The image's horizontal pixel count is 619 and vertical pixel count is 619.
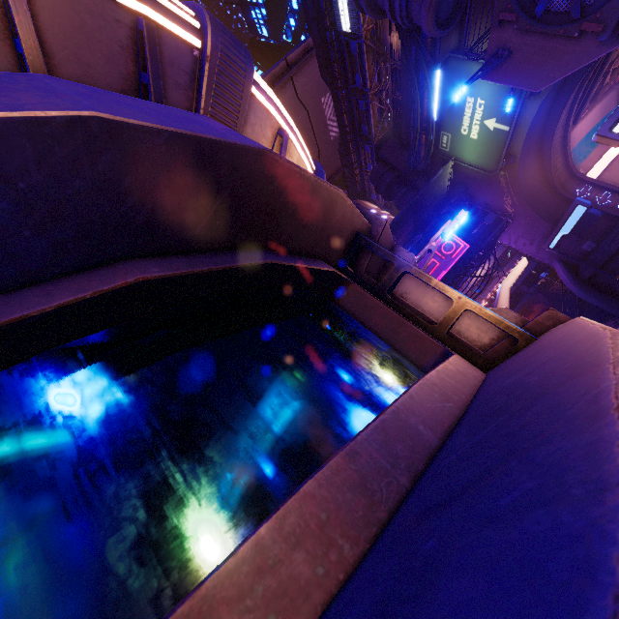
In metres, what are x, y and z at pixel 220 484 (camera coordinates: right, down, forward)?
(-0.27, 0.54, 0.95)

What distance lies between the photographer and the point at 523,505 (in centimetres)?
49

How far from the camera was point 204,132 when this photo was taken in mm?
1500

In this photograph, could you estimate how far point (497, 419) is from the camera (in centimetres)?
91

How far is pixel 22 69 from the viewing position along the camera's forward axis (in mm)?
1897

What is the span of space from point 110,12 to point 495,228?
30535 millimetres

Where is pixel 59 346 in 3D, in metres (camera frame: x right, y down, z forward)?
(-0.98, 0.15, 1.21)

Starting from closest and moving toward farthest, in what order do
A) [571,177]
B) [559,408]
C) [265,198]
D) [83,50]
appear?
[559,408] → [265,198] → [83,50] → [571,177]

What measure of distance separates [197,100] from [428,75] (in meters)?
26.9

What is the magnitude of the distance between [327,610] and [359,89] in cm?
5805

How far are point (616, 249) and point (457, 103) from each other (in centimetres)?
1500

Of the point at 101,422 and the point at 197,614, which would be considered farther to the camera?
the point at 101,422

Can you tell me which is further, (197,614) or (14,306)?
(14,306)

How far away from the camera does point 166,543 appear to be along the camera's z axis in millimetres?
824

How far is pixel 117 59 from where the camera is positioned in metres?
2.24

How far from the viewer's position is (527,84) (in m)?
13.8

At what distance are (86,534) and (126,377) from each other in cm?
49

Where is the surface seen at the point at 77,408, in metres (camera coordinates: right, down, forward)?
(-0.78, 0.34, 1.05)

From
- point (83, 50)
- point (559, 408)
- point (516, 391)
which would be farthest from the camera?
point (83, 50)

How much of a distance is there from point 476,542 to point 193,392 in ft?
3.20

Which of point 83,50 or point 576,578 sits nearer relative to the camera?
point 576,578

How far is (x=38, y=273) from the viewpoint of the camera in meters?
1.17

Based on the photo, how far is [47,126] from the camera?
3.46ft
